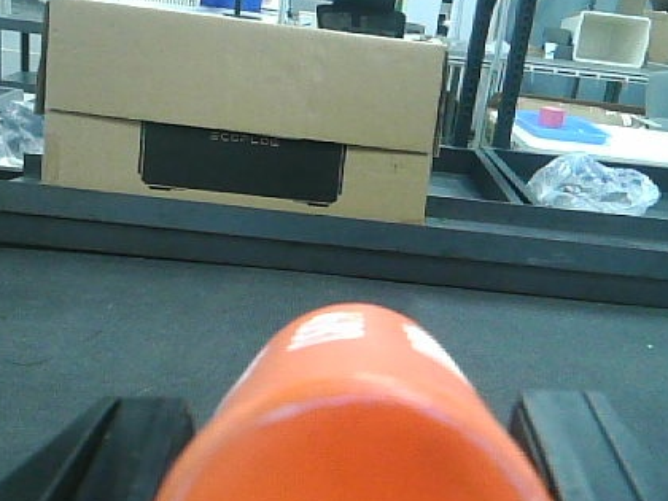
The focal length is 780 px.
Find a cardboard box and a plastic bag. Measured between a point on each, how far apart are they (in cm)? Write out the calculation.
Cardboard box: pixel (191, 105), depth ≈ 90.7 cm
Plastic bag: pixel (576, 183), depth ≈ 162.7 cm
Difference in the image plane ≈ 66.3 cm
Depth difference = 162.7 - 90.7 = 72.0 cm
Total distance = sqrt(difference in the image plane^2 + depth difference^2) = sqrt(66.3^2 + 72.0^2) = 97.9 cm
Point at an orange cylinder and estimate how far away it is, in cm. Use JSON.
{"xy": [353, 498], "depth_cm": 8.4}
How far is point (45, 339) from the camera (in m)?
0.731
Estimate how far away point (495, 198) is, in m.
1.554
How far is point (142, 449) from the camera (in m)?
0.097
